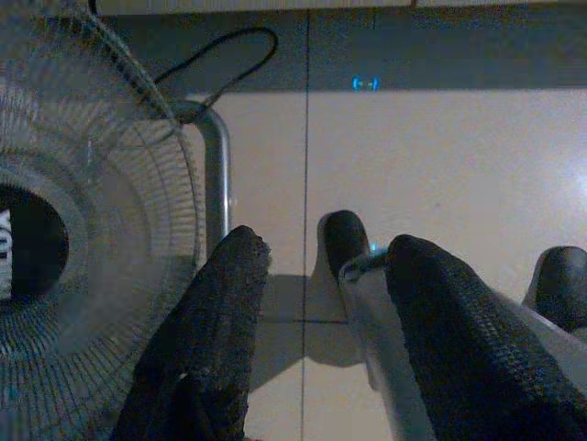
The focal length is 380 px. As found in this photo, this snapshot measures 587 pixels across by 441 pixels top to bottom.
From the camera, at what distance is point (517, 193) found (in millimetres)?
583

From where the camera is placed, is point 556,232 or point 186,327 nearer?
point 186,327

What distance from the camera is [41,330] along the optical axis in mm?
272

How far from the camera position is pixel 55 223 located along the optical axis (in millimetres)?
265

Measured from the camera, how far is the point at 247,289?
8.2 cm

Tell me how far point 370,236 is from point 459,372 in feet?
1.830

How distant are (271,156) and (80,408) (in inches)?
17.14

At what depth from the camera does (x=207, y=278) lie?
0.253ft

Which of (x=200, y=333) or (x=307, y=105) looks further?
(x=307, y=105)

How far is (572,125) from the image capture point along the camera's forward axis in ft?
1.877

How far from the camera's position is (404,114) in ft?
1.943

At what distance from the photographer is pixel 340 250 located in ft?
1.976

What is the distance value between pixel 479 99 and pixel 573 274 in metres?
0.315

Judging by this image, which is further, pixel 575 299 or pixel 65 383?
pixel 575 299

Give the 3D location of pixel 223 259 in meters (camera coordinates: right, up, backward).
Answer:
(-0.016, -0.009, -0.083)

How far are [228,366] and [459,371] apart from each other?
4.1cm

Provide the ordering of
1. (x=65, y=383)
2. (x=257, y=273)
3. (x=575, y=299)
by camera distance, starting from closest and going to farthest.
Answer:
(x=257, y=273) → (x=65, y=383) → (x=575, y=299)

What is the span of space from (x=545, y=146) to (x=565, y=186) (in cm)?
7.0

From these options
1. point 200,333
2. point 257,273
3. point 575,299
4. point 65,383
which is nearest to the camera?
point 200,333

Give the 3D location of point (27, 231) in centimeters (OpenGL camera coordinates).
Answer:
(-18.3, -0.7, -25.2)

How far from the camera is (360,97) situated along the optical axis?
60.0 cm

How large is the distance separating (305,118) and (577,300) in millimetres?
515

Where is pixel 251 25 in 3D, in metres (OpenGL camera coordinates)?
(-0.068, 0.323, -0.603)
